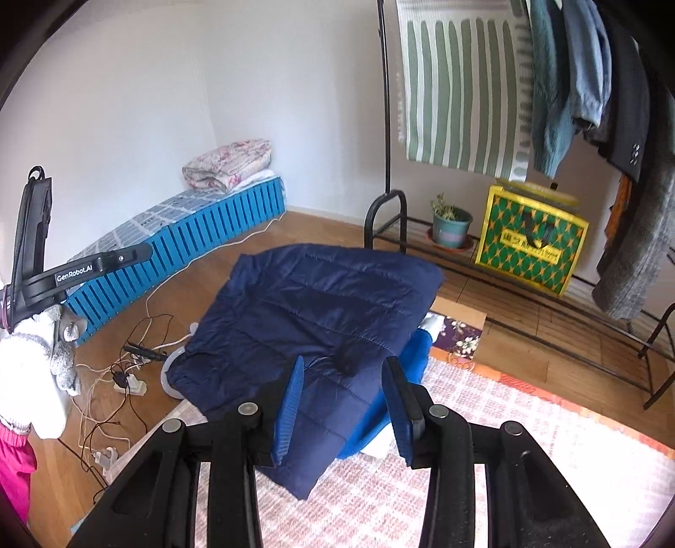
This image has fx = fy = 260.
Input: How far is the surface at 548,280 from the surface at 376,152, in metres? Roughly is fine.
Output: ~1.05 metres
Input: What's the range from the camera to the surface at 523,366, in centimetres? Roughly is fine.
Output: ~70 centimetres
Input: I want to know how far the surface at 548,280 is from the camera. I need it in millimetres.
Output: ~625 millimetres
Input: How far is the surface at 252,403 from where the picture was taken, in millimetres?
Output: ~78 millimetres
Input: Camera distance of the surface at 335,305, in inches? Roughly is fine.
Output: ~14 inches
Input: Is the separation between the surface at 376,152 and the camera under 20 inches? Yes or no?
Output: no
